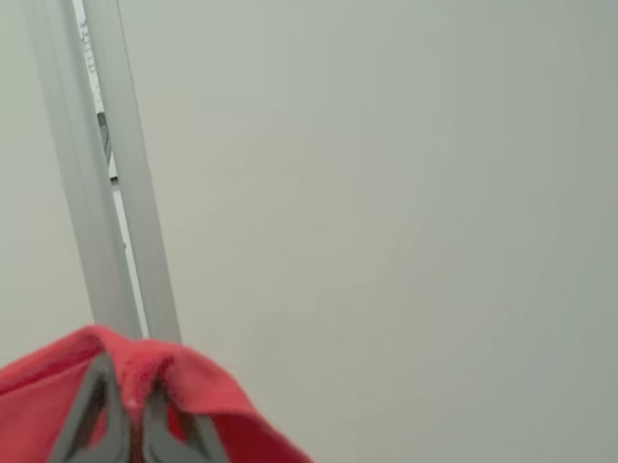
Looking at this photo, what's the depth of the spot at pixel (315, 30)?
Roughly 47.5cm.
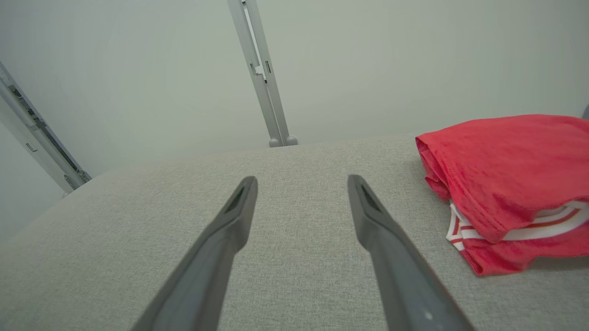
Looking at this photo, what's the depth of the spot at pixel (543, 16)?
Roughly 53.5cm.
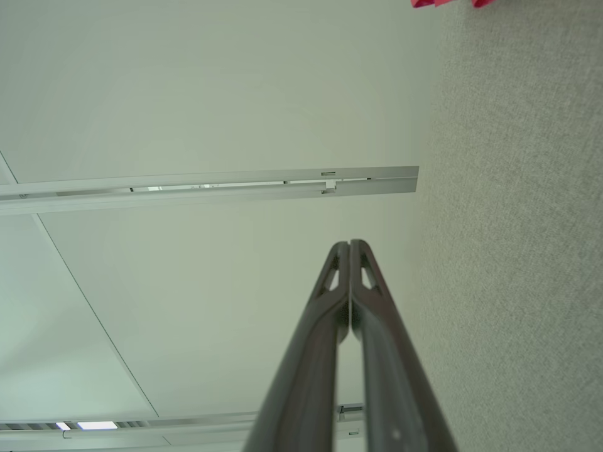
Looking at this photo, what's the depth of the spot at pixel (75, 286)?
Roughly 102.0cm.
